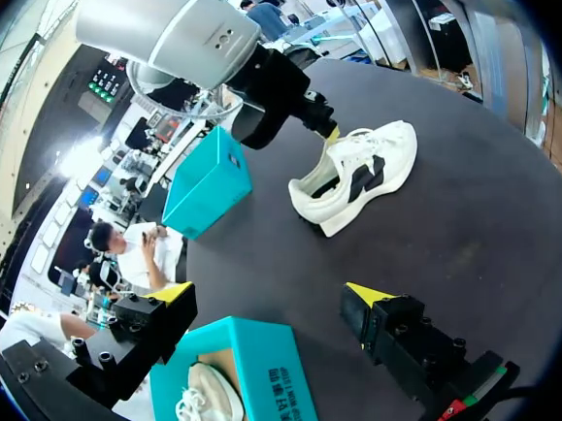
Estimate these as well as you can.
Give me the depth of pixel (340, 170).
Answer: about 12.2 inches
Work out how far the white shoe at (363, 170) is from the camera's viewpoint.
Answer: about 12.3 inches
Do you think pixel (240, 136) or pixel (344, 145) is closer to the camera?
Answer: pixel (240, 136)
